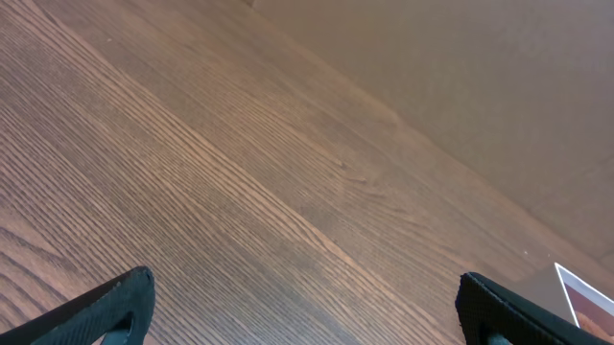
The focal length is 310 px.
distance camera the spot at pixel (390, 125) 55.2 centimetres
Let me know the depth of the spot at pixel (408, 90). 57.0 centimetres
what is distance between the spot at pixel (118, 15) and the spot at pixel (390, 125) 43.8 centimetres
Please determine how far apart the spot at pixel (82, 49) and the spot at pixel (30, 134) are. 14.0 centimetres
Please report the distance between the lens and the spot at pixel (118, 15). 40.2 centimetres
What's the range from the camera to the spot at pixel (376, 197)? 39.0 centimetres
